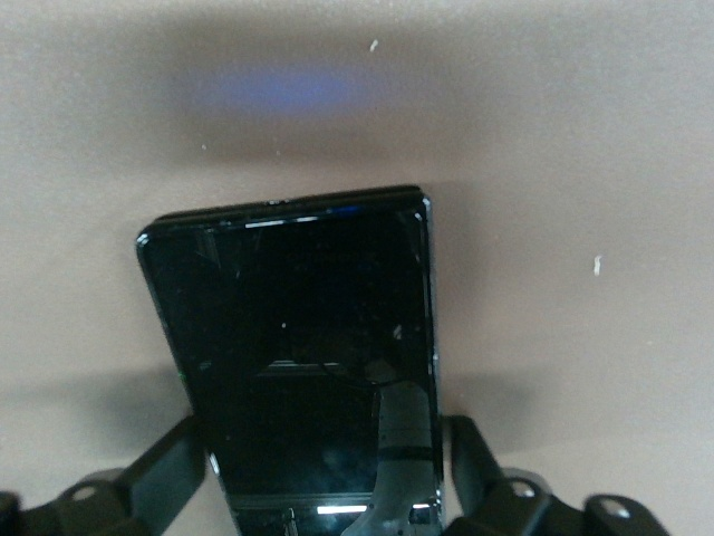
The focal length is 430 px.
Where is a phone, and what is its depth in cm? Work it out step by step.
Position in the image: (296, 307)
Opposite edges: (179, 371), (436, 359)
Size in pixels = sqrt((436 - 179)^2 + (371 - 359)^2) = 257 px
Actual size: about 7.0 cm
Distance = focal length * actual size / size in pixels = 430 * 7.0 / 257 = 11.7 cm
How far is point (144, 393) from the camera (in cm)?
13.3
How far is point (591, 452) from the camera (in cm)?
15.1
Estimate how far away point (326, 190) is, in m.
0.107
